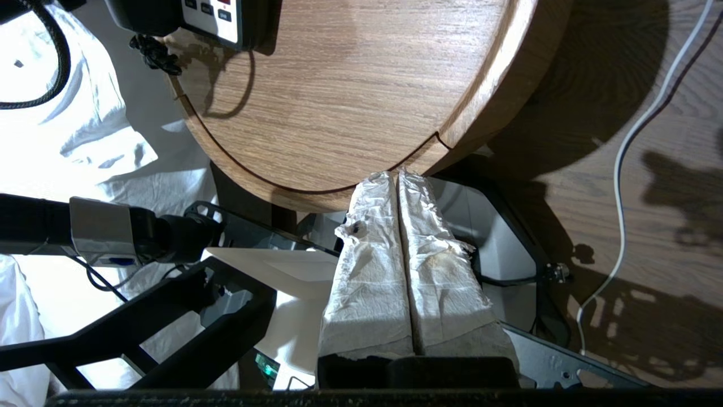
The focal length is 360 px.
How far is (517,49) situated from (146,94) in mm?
699

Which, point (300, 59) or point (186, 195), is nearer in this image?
point (300, 59)

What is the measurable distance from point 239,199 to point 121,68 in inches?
13.56

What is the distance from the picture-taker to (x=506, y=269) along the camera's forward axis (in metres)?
0.602

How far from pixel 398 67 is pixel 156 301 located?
0.272m

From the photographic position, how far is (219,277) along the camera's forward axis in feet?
1.070

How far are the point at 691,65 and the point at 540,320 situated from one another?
1.571 ft

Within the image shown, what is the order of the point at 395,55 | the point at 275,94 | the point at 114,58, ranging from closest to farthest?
the point at 395,55 → the point at 275,94 → the point at 114,58

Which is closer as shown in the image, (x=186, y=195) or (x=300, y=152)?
(x=300, y=152)

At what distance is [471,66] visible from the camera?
0.215 m

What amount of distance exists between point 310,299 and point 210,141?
0.704 ft

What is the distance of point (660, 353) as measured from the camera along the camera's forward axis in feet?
2.373

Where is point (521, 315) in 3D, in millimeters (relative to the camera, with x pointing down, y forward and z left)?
(181, 599, -264)

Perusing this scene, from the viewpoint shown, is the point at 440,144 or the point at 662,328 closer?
the point at 440,144

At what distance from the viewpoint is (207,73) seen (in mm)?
357

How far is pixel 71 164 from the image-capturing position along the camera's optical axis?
62.6 centimetres

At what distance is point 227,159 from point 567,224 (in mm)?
683

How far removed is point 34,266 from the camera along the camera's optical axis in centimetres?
108.0

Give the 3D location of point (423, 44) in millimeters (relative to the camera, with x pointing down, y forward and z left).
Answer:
(-101, 226, -38)

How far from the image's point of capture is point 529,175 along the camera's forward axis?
0.767 meters

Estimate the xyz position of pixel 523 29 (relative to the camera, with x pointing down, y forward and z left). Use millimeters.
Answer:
(-97, 198, -89)

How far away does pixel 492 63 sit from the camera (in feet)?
0.693

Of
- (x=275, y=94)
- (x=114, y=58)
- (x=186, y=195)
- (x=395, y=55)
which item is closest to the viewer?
(x=395, y=55)
